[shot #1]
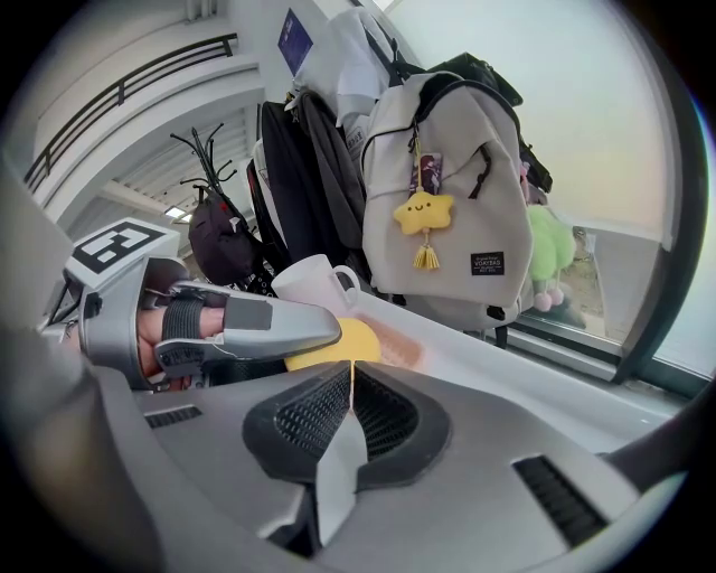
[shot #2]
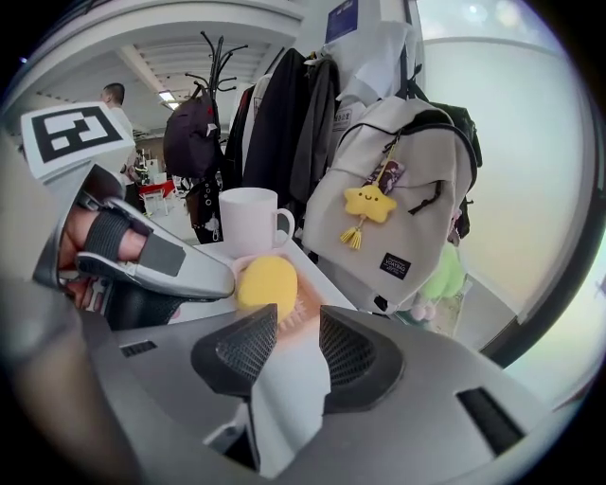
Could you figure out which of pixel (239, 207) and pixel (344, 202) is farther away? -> Pixel (344, 202)
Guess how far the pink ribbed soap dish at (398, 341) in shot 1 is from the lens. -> 15.6 cm
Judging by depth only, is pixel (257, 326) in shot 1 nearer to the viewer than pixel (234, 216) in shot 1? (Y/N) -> Y
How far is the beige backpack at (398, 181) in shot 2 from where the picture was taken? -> 22.5 cm
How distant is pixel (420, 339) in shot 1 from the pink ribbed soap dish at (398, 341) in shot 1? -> 2.1 cm
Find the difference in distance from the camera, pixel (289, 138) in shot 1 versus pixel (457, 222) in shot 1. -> 22.4 cm
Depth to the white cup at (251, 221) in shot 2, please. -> 17.1 cm
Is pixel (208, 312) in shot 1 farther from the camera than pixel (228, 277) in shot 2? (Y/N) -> N
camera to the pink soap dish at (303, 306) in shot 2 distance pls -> 13.9 cm
